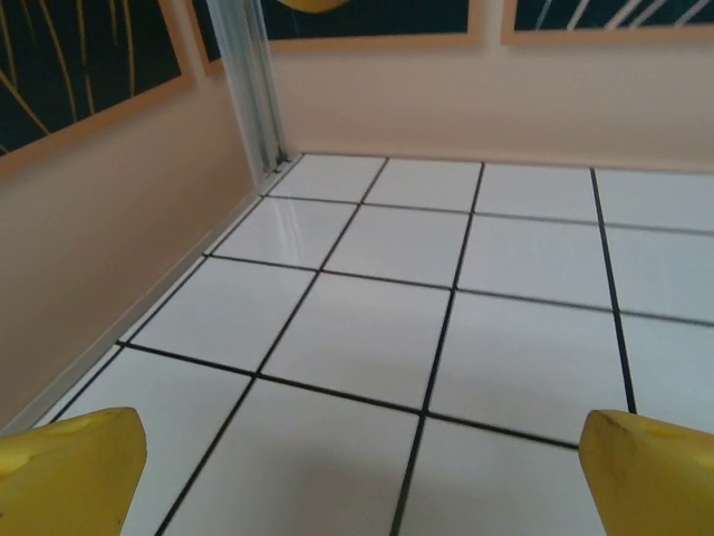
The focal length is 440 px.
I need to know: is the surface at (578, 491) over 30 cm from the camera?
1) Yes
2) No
2)
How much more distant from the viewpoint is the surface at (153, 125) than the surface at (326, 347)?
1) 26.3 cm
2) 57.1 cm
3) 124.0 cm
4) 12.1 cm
4)
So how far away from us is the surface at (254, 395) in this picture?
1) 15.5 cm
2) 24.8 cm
2)
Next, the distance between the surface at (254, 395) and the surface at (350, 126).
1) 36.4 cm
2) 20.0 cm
1)
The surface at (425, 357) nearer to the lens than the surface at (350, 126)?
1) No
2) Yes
2)
